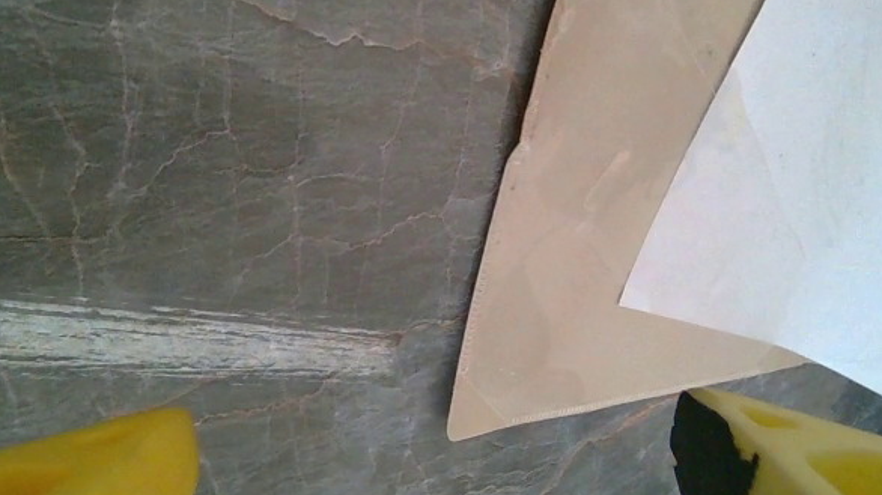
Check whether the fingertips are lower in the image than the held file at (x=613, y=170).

yes

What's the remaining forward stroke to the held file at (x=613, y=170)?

4.2 inches

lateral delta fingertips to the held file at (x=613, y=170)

right 2.3 inches

